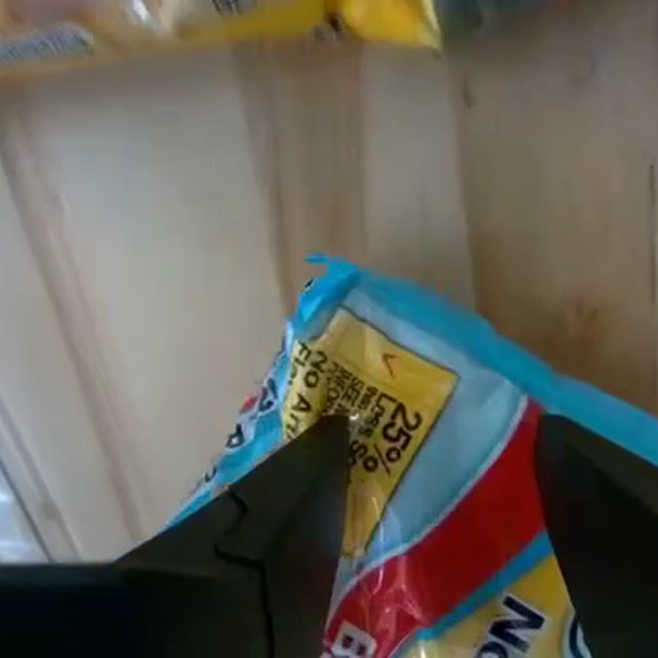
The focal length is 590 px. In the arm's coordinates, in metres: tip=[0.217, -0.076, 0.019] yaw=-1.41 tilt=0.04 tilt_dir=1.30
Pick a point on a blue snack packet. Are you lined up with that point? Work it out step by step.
Blue snack packet: pixel (404, 456)
Spot straight below the gripper: (445, 437)
Gap right in the picture ~ -0.007 m
Gap up in the picture ~ 0.000 m
Picture right, in the arm's axes = (cos(yaw), sin(yaw)) = (cos(-1.41), sin(-1.41)) = (0.160, -0.987)
Picture up, in the arm's axes = (-sin(yaw), cos(yaw)) = (0.987, 0.160)
Move = gap right * picture right + gap up * picture up = -0.007 * (0.160, -0.987) + 0.000 * (0.987, 0.160) = (-0.001, 0.007) m
Goal = tip + move = (0.217, -0.076) + (-0.001, 0.007) = (0.216, -0.069) m
Distance to move = sqrt((-0.001)**2 + 0.007**2) = 0.007 m
Lined up (within 0.02 m)? 0.007 < 0.02, so yes
